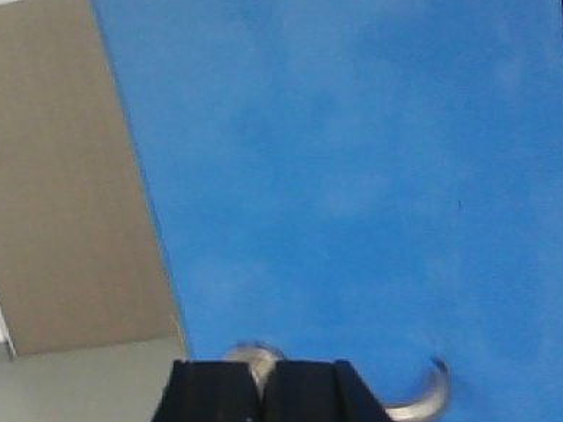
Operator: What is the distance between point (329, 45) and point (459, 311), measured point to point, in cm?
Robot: That's roughly 19.1 centimetres.
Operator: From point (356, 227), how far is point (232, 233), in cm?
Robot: They're about 8.7 centimetres apart.
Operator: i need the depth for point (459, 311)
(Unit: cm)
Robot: About 47.2 centimetres from the camera.
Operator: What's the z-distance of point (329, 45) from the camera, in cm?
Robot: Point (329, 45) sits about 44.1 centimetres away.
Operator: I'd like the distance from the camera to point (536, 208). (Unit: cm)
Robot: It's roughly 44.2 centimetres from the lens.
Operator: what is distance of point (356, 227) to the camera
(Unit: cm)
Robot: I'd say 47.2 centimetres.
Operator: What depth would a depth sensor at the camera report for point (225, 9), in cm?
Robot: Approximately 45.2 centimetres.
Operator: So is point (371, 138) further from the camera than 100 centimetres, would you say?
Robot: No
